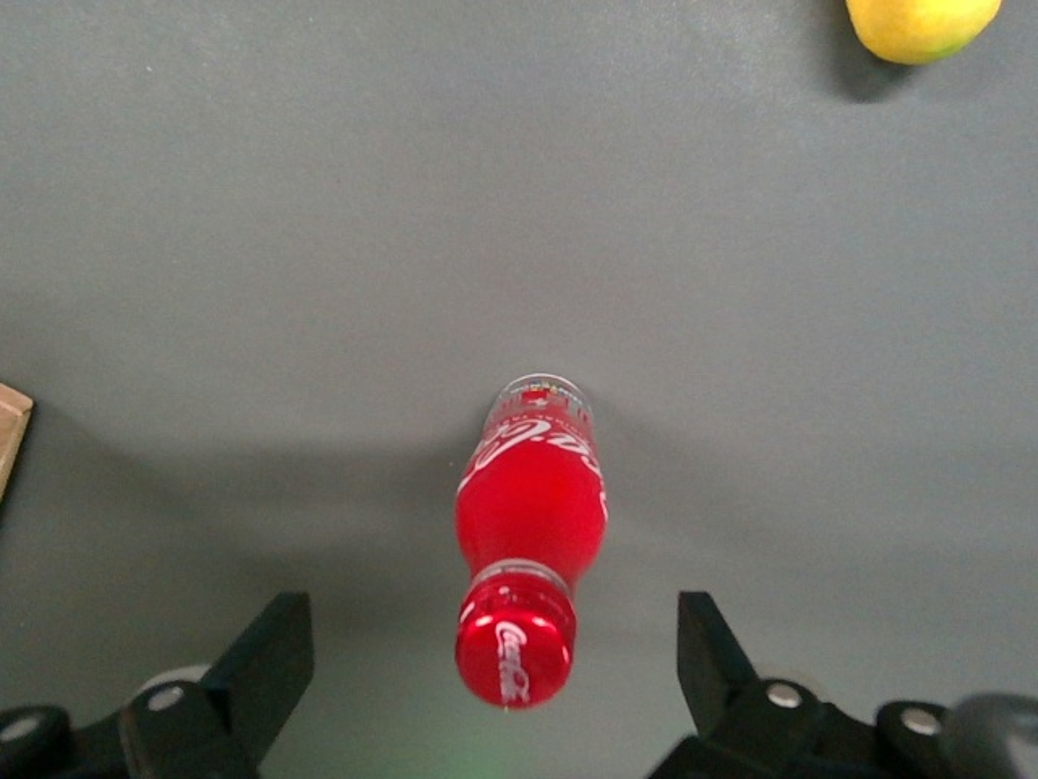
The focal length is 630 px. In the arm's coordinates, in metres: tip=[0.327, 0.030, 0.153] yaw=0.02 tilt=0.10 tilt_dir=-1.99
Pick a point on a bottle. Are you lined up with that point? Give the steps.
Bottle: pixel (531, 512)
Going straight down, the gripper lands at: (487, 605)
Offset right in the image ≈ 0.010 m
Offset up in the image ≈ 0.012 m
Image right, in the arm's axes = (cos(yaw), sin(yaw)) = (cos(0.02), sin(0.02)) = (1.000, 0.020)
Image up, in the arm's axes = (-sin(yaw), cos(yaw)) = (-0.020, 1.000)
Move = offset right × image right + offset up × image up = 0.010 × (1.000, 0.020) + 0.012 × (-0.020, 1.000) = (0.010, 0.012) m
New position = tip + move = (0.327, 0.030) + (0.010, 0.012) = (0.337, 0.042) m
Distance to move = √(0.010² + 0.012²) = 0.016 m
Lined up (within 0.02 m)? 0.016 < 0.02, so yes
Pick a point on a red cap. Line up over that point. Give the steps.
Red cap: pixel (516, 625)
Going straight down, the gripper lands at: (487, 605)
Offset right in the image ≈ 0.008 m
Offset up in the image ≈ 0.002 m
Image right, in the arm's axes = (cos(yaw), sin(yaw)) = (cos(0.02), sin(0.02)) = (1.000, 0.020)
Image up, in the arm's axes = (-sin(yaw), cos(yaw)) = (-0.020, 1.000)
Move = offset right × image right + offset up × image up = 0.008 × (1.000, 0.020) + 0.002 × (-0.020, 1.000) = (0.008, 0.002) m
New position = tip + move = (0.327, 0.030) + (0.008, 0.002) = (0.335, 0.032) m
Distance to move = √(0.008² + 0.002²) = 0.008 m
Already lined up (within 0.02 m)? 0.008 < 0.02, so yes
